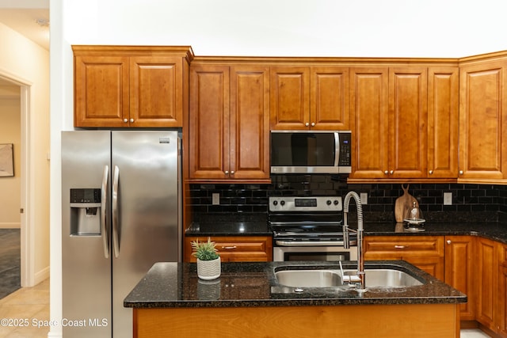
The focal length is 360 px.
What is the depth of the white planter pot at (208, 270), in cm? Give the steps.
Opposite edges: (196, 268), (221, 268)
Actual span ≈ 11.6 cm
Span in the image = 221 - 196 = 25 px
Distance from the camera = focal length × actual span / span in the image = 360 × 11.6 / 25 = 167.0 cm
